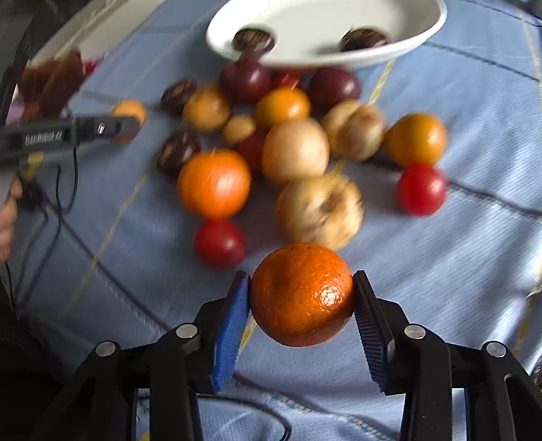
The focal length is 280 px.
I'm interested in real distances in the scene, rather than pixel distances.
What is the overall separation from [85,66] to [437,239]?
980mm

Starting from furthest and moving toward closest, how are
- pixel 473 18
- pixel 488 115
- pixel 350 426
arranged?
1. pixel 473 18
2. pixel 488 115
3. pixel 350 426

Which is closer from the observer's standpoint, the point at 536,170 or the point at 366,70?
the point at 536,170

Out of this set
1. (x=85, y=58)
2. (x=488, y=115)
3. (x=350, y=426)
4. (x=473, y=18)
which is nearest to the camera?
(x=350, y=426)

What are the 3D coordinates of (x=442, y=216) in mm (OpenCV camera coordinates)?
(106, -1, 152)

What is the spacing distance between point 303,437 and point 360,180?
164 millimetres

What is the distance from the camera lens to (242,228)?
18.9 centimetres

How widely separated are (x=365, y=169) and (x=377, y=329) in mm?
129

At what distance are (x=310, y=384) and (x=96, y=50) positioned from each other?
146.9cm

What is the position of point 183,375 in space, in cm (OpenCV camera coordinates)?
(-2.2, 3.8, 5.9)

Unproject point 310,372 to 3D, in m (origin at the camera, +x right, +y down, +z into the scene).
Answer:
(0.020, 0.085, 0.142)

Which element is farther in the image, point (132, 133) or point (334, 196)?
point (132, 133)

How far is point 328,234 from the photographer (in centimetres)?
14.0

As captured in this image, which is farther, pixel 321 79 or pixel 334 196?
pixel 321 79

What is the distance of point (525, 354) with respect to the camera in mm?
96

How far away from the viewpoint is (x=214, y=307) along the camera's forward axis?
0.093 m

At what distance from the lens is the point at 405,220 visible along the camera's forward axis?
159 millimetres

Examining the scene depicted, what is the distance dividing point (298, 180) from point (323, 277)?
63 mm

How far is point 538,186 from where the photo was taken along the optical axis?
0.434 feet

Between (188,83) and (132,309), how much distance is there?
0.706 ft

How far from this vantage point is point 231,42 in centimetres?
24.4

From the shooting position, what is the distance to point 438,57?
0.202 metres

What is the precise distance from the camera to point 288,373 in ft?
0.475
